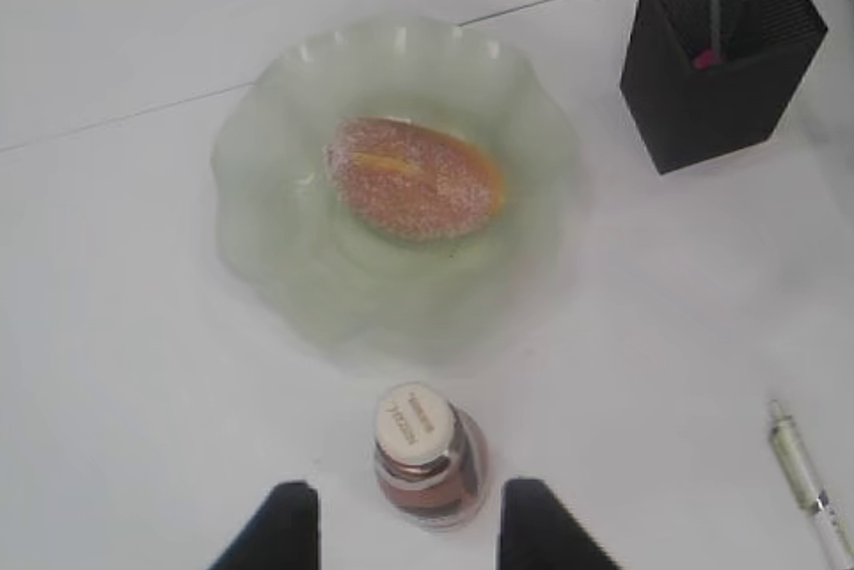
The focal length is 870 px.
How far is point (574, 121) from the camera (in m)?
0.570
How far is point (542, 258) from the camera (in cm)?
50.7
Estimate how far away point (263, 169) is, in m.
0.548
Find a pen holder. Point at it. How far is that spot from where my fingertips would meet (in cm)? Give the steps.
Where the fingertips would meet: pixel (408, 543), depth ≈ 12.0 cm
Pen holder: pixel (700, 112), depth ≈ 48.7 cm
Ahead = object depth - fingertip depth = 48.7 - 12.0 = 36.7 cm
Right of the fingertips ≈ 16.9 cm
Down from the fingertips ≈ -14.3 cm
Distance = √(ahead² + right² + down²) = √(36.7² + 16.9² + (-14.3)²) = 42.9 cm
